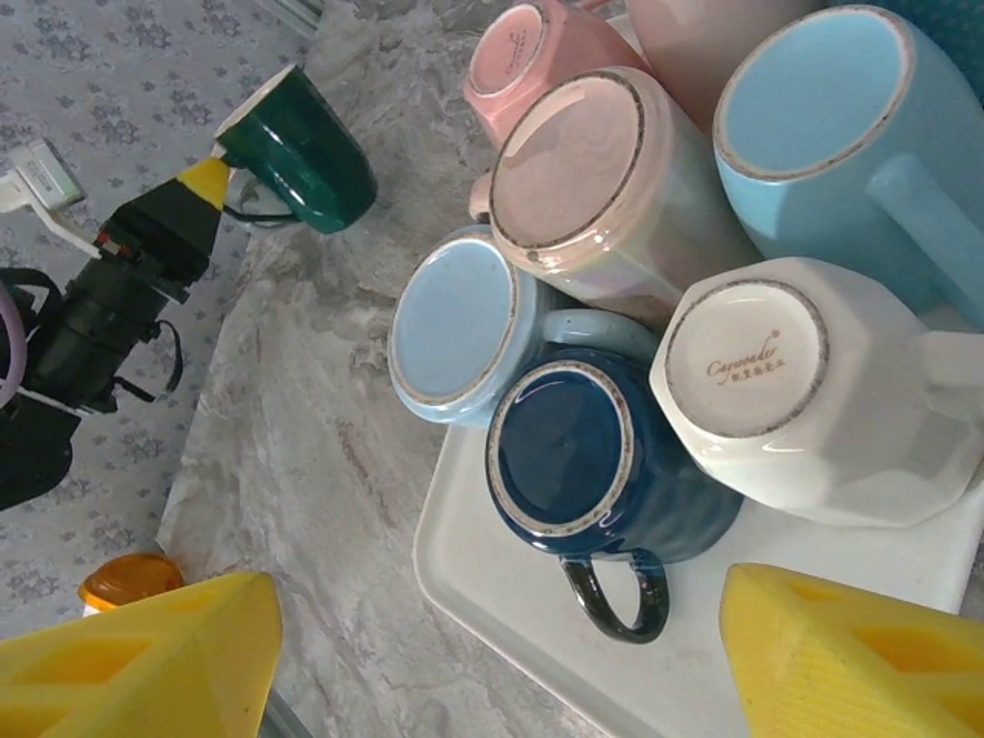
1. In a horizontally mirrored copy of this shot, the navy mug at (569, 454) sits on which side of the white mug at (769, 377), right or left?
A) left
B) right
B)
2. If the light blue mug at (454, 331) were pushed straight toward the white mug at (769, 377), which way would it move from the camera's view, left or right?
A) right
B) left
A)
3. Suppose the light blue mug at (454, 331) and the white mug at (769, 377) were aligned directly in front of the lens, one behind the other. Which would hide the other, the white mug at (769, 377) or the light blue mug at (454, 331)?
A) the light blue mug
B) the white mug
B)
